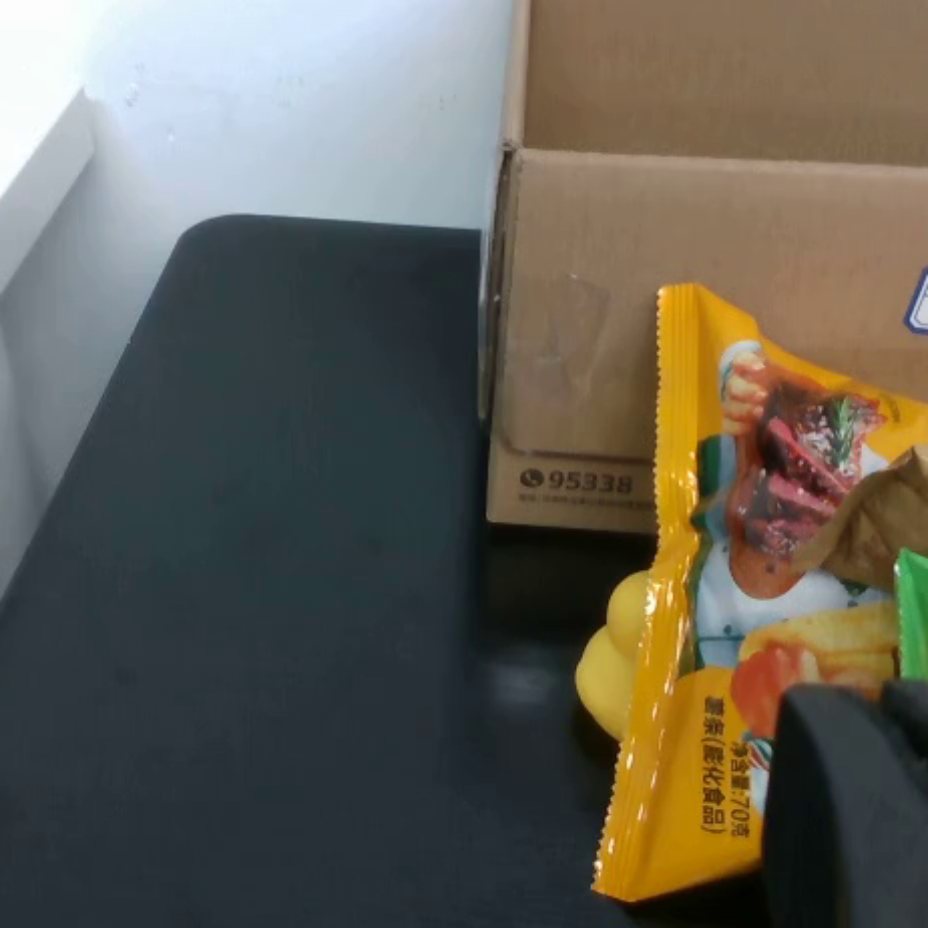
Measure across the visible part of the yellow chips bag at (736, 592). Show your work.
Real size ≈ 16.1 cm
Edges: (596, 889), (839, 375)
Size in pixels = √((839 - 596)² + (889 - 375)²) = 569 px
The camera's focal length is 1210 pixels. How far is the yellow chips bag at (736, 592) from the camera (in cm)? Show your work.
Distance = focal length × real size / size in pixels = 1210 × 16.1 / 569 = 34.2 cm
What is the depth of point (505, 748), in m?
0.38
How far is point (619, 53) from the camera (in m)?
0.54
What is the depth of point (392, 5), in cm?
54.7
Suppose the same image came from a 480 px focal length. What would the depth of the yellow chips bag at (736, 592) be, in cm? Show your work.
Distance = focal length × real size / size in pixels = 480 × 16.1 / 569 = 13.6 cm
